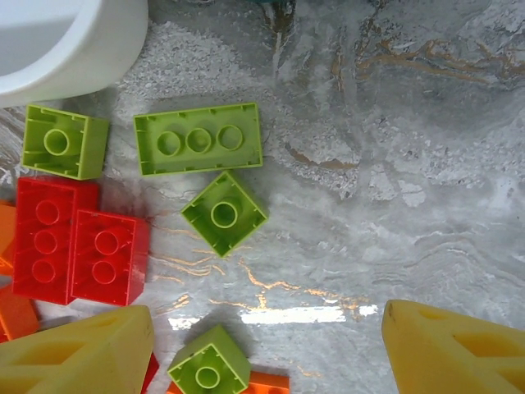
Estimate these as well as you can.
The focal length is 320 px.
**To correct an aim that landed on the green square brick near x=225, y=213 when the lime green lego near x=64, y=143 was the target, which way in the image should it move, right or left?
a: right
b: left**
b

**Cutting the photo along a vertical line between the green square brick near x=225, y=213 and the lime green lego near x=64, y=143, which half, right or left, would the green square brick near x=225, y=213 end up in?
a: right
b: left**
a

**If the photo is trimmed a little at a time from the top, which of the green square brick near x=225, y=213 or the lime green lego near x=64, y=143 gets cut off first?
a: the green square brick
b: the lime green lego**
b

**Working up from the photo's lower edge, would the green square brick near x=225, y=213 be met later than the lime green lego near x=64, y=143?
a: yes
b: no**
b

